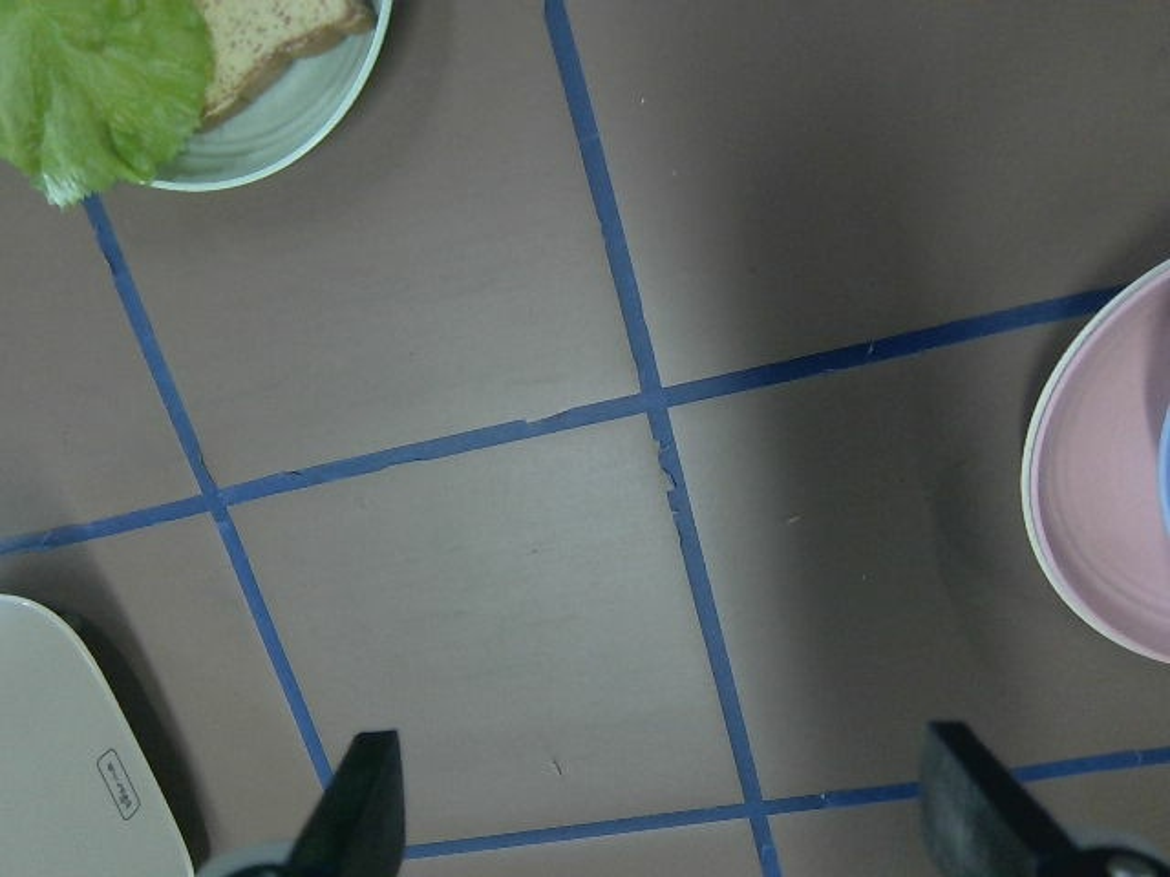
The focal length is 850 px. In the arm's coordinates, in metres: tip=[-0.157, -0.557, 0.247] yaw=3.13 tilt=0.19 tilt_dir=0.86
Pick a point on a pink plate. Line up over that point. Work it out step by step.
Pink plate: pixel (1090, 452)
Spot straight below the gripper: (683, 425)
Offset right in the image ≈ 0.179 m
Offset up in the image ≈ -0.007 m
Image right, in the arm's axes = (cos(yaw), sin(yaw)) = (cos(3.13), sin(3.13)) = (-1.000, 0.012)
Image up, in the arm's axes = (-sin(yaw), cos(yaw)) = (-0.012, -1.000)
Move = offset right · image right + offset up · image up = 0.179 · (-1.000, 0.012) + (-0.007) · (-0.012, -1.000) = (-0.179, 0.009) m
New position = tip + move = (-0.157, -0.557) + (-0.179, 0.009) = (-0.336, -0.548) m
Distance to move = √((-0.179)² + 0.009²) = 0.179 m
Lined up to begin with (within 0.02 m)? 0.179 ≥ 0.02, so no
